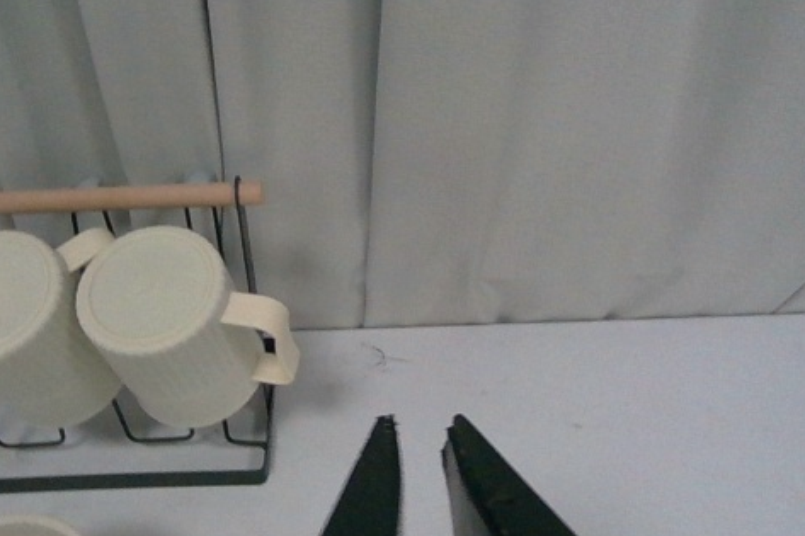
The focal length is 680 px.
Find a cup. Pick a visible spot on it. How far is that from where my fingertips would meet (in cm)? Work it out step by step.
Where the fingertips would meet: pixel (391, 429), depth: about 10.0 cm
Cup: pixel (160, 310), depth: about 32.3 cm
Forward = object depth - fingertip depth = 32.3 - 10.0 = 22.3 cm
Right of the fingertips: about -9.2 cm
Down from the fingertips: about -0.7 cm
Straight-line distance = sqrt(forward^2 + right^2 + down^2) = sqrt(22.3^2 + (-9.2)^2 + (-0.7)^2) = 24.1 cm
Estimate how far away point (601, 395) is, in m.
0.48
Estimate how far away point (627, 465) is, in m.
0.43
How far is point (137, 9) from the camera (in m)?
0.37
